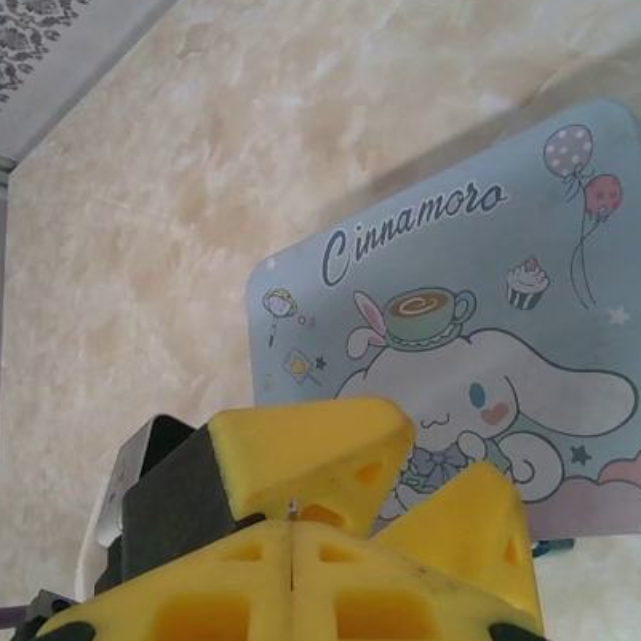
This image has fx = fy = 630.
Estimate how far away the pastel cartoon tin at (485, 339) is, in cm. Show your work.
True size ≈ 12.7 cm
Edges: (432, 178), (551, 538)
Apparent size = √((551 − 432)² + (538 − 178)²) = 379 px
Distance = focal length × true size ÷ apparent size = 630 × 12.7 ÷ 379 = 21.1 cm
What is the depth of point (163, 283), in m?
0.483
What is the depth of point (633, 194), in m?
0.182
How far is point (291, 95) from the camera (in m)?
0.413
